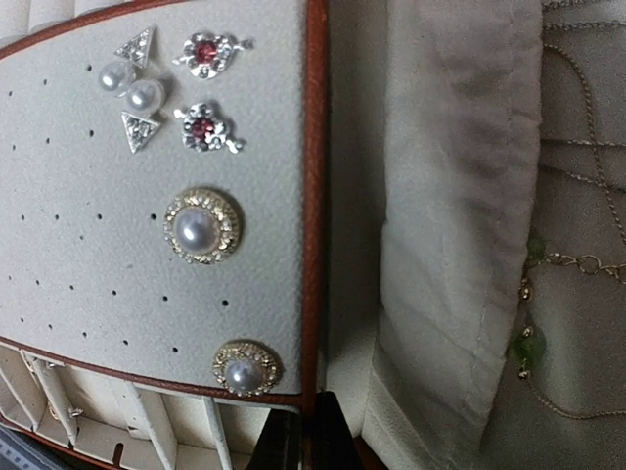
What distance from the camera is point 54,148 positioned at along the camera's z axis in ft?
0.19

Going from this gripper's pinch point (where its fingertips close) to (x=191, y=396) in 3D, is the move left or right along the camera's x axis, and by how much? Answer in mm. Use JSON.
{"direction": "left", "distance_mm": 29}

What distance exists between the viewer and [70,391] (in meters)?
0.10

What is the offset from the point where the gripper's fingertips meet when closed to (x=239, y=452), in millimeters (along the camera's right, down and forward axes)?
(-24, 28, 12)

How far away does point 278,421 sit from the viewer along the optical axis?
7.5cm

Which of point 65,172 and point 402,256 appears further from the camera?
point 402,256

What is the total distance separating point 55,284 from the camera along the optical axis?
0.07 m

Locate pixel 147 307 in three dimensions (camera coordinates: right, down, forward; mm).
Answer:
(-35, 16, 68)

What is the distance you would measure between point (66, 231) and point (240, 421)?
75 mm

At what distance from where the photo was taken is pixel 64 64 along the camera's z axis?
5.3 centimetres

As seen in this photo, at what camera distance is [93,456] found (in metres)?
0.10

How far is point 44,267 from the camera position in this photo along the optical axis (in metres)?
0.07

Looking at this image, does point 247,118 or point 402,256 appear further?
point 402,256

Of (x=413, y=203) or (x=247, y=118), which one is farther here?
(x=413, y=203)

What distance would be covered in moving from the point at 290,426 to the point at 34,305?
7.8 centimetres

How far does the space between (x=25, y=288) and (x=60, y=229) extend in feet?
0.09

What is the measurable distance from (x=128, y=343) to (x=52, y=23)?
0.08 metres

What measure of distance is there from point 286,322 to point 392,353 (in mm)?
43

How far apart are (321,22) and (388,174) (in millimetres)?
43

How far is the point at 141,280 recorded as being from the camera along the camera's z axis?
2.61 inches

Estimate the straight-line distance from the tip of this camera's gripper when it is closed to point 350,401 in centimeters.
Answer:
3.0

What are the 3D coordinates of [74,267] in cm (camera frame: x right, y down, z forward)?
(-5.5, 0.8, 6.7)

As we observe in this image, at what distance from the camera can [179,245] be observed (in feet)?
0.20

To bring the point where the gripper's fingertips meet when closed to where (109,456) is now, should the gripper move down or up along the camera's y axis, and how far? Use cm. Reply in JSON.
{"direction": "down", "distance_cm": 3.6}

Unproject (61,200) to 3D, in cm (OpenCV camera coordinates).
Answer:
(-5.5, -0.8, 6.2)
